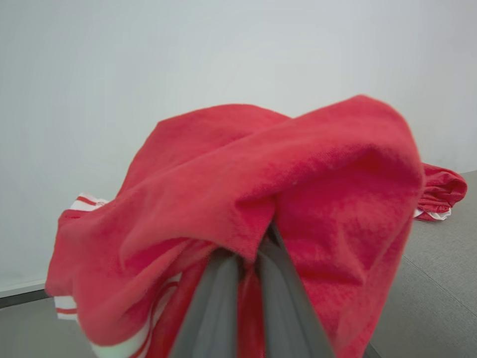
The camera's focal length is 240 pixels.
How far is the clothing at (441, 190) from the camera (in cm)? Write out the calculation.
Physical span ≈ 11.5 cm
Opposite edges: (436, 220), (446, 169)
Span in pixels = √((446 - 436)² + (220 - 169)²) = 52 px
Distance = focal length · physical span / span in pixels = 240 · 11.5 / 52 = 53.1 cm
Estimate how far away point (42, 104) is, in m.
0.464
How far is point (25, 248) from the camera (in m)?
0.588
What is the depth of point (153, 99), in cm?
54.0
